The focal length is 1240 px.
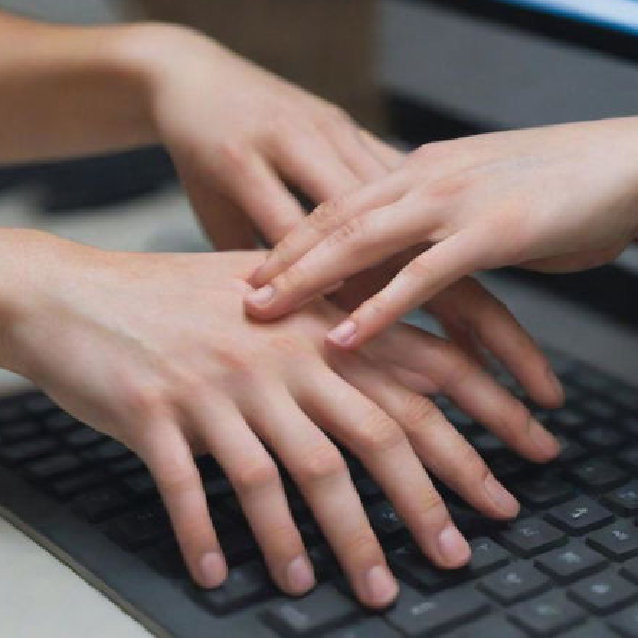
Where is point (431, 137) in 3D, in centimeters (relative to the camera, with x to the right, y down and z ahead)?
(7, -11, 78)

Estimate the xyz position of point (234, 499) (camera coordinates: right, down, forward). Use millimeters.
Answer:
(-32, 68, 470)

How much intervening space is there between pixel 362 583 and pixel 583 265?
20cm

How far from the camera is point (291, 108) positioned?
612mm

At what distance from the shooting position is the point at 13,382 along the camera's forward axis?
59 centimetres

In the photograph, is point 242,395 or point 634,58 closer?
point 242,395

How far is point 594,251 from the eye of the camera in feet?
1.72

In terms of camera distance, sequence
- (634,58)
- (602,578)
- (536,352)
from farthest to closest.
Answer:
(634,58) → (536,352) → (602,578)

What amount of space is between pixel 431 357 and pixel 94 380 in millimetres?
130

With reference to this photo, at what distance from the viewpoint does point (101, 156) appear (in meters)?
0.83

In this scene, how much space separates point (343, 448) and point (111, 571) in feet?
0.36

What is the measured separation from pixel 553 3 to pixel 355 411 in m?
0.30

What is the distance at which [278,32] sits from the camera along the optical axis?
5.13 feet

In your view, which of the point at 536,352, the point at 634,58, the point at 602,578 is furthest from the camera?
the point at 634,58

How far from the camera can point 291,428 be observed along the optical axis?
1.45ft

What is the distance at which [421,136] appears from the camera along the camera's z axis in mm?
787

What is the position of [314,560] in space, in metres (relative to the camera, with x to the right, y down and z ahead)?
(0.00, 0.08, 0.43)

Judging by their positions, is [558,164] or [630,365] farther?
[630,365]

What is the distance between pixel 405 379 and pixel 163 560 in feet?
0.39

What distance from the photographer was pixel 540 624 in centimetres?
39

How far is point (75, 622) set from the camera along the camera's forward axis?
418 mm

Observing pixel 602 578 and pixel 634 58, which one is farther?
pixel 634 58

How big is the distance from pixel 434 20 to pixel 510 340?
0.29 meters
